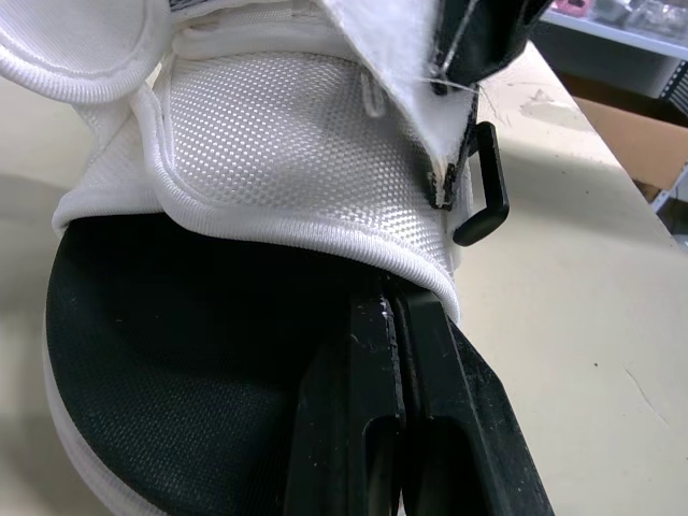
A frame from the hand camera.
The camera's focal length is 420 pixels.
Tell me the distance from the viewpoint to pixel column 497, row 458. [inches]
2 in
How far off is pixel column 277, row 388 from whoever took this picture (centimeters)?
9 cm
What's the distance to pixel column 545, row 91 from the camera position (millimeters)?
342 mm
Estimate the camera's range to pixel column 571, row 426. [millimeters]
110 mm
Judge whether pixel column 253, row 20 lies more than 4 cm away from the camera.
Yep
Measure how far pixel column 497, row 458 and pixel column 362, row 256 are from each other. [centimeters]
4 cm
